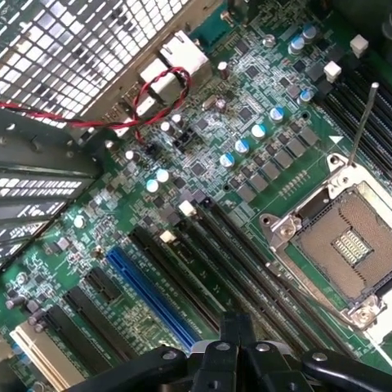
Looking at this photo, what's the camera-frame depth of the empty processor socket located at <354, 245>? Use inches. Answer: Approximately 7.9 inches.
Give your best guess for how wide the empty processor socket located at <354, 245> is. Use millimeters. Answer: Approximately 58 millimeters.
